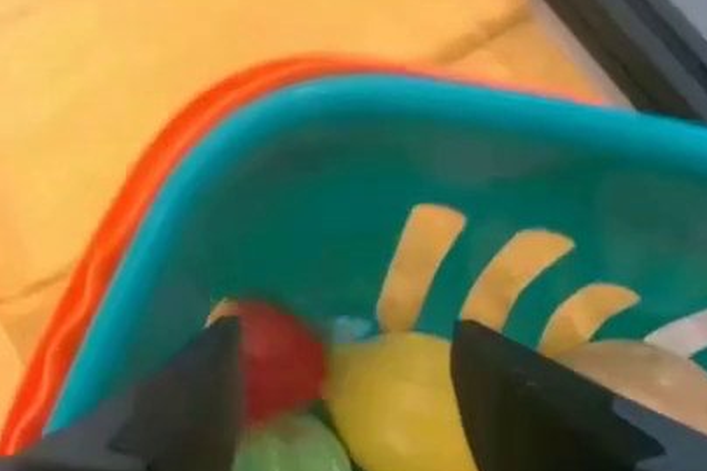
Input: Lateral shift needed to align the end effector with the red strawberry in mm?
Output: 13 left
Input: Along the approach axis only, how far from the fingertips to the red strawberry in mm? Just the number.
Output: 43
